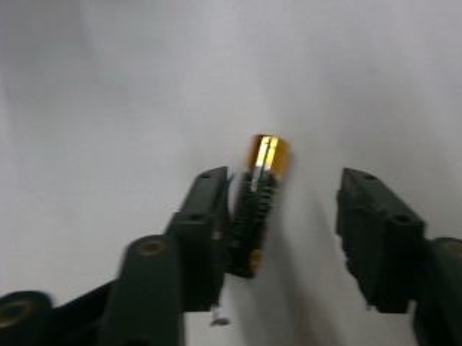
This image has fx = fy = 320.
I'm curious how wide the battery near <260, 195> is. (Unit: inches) about 0.4 inches
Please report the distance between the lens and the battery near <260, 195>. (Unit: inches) about 4.4 inches
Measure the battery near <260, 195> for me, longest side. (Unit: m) about 0.050 metres
